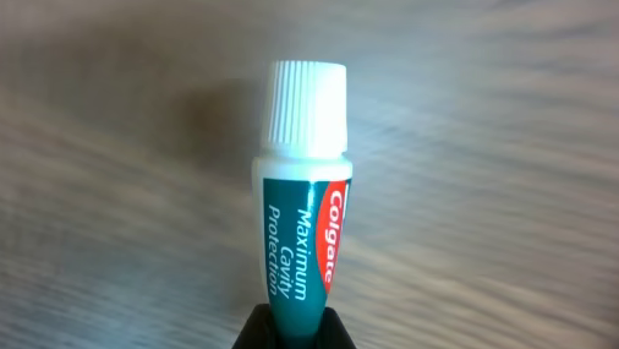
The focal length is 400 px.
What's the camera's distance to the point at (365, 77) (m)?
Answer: 0.153 m.
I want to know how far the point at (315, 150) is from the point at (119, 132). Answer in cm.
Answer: 9.6 cm.
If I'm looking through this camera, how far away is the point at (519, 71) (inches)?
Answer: 6.5 in.
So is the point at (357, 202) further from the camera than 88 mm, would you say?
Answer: Yes.
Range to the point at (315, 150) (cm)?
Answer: 7.5 cm.
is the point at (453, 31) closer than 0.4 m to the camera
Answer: Yes.
